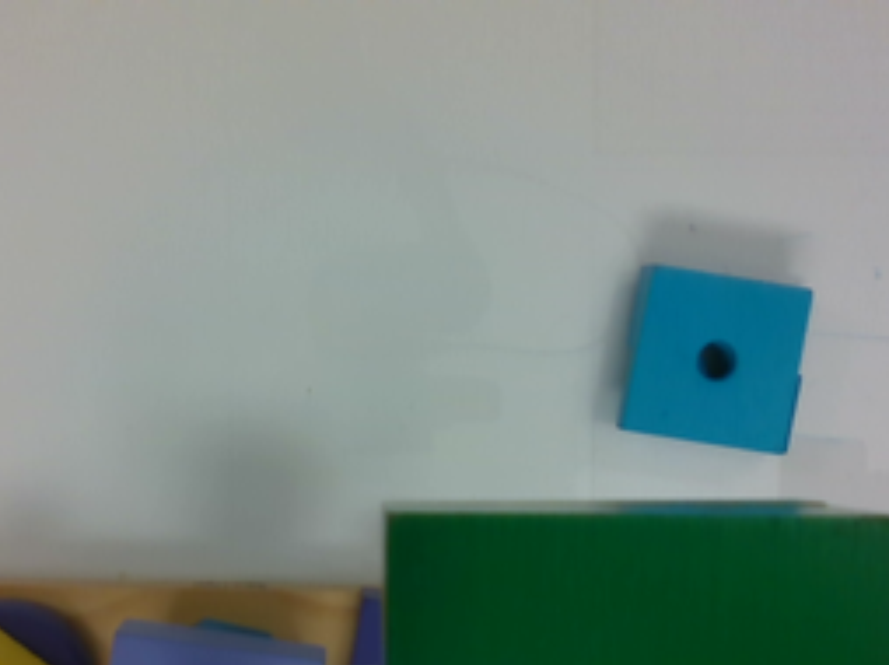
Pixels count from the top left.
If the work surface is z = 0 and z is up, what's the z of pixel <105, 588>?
16 mm.
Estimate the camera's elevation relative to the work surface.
472 mm.
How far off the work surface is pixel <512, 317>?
0 mm.
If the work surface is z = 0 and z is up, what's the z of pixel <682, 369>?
21 mm.
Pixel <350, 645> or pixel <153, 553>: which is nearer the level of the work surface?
Pixel <153, 553>.
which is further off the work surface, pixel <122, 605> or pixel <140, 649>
Pixel <140, 649>.
